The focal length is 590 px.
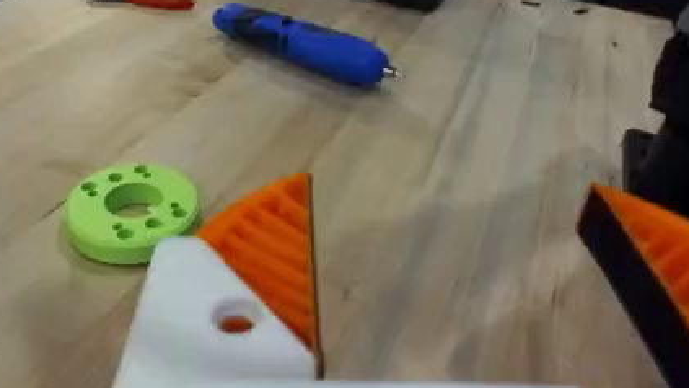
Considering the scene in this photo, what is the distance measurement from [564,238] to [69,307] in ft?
1.130

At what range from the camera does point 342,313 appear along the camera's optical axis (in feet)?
1.205

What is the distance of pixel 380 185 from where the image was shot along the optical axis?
1.563ft

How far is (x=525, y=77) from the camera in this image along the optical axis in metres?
0.666

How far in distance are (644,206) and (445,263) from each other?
0.727 ft

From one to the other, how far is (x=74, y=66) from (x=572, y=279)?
0.483m

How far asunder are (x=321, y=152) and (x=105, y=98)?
207 mm

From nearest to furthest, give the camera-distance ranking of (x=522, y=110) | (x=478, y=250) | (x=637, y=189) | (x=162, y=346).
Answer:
(x=162, y=346)
(x=478, y=250)
(x=637, y=189)
(x=522, y=110)

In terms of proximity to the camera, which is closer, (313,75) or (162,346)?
(162,346)

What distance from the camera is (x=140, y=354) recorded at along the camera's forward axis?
0.124 m

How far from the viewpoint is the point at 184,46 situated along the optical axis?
2.068 ft

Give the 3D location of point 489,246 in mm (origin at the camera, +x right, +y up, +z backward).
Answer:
(103, -38, -435)

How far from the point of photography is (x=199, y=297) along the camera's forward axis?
138 mm

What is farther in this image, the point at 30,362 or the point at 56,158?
the point at 56,158

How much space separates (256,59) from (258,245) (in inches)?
19.37

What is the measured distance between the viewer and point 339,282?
0.388 metres

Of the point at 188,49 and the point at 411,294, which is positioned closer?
the point at 411,294

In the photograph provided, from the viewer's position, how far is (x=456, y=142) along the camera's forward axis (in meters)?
0.540

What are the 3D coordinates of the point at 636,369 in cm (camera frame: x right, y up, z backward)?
(17.2, -10.3, -36.7)

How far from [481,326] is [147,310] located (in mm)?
279

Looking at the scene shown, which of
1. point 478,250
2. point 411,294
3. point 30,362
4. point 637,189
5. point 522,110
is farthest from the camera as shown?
point 522,110

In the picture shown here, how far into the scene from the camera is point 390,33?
2.372ft

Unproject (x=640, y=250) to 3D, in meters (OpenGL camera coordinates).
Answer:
(0.094, -0.018, -0.196)
